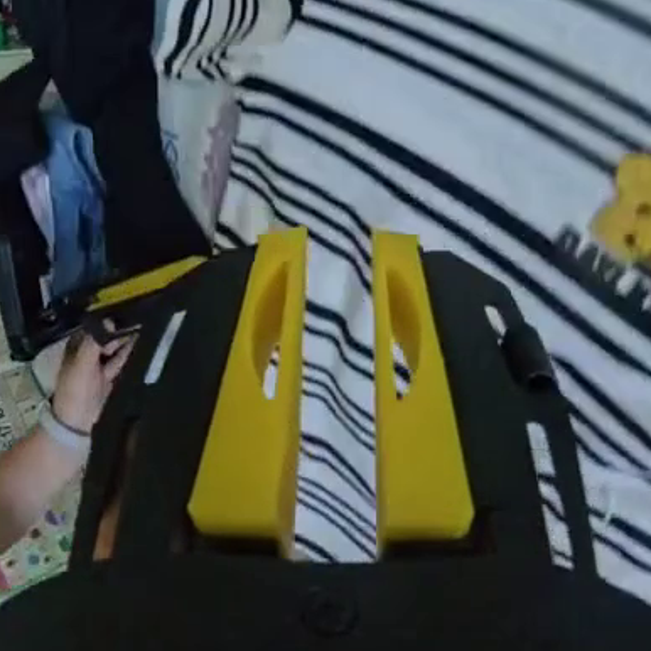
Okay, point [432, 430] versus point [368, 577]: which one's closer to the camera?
point [368, 577]

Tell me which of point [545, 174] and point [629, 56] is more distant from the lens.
point [545, 174]

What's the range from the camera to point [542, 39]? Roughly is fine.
19 cm

